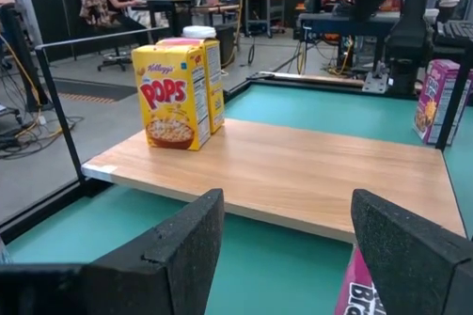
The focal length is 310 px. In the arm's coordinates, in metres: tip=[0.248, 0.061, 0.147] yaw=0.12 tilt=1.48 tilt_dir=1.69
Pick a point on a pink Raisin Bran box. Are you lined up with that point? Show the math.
Pink Raisin Bran box: pixel (434, 74)
Spot straight below the gripper: below the picture
Error right in the picture ~ 0.251 m
Error up in the picture ~ 0.370 m
Picture right, in the arm's axes = (cos(yaw), sin(yaw)) = (cos(0.12), sin(0.12)) = (0.993, 0.120)
Picture up, in the arm's axes = (-sin(yaw), cos(yaw)) = (-0.120, 0.993)
Move = error right * picture right + error up * picture up = 0.251 * (0.993, 0.120) + 0.370 * (-0.120, 0.993) = (0.205, 0.398) m
Target = tip + move = (0.248, 0.061) + (0.205, 0.398) = (0.453, 0.459) m
Length of the move = sqrt(0.205**2 + 0.398**2) = 0.448 m
Lined up (within 0.02 m)? 0.448 >= 0.02, so no
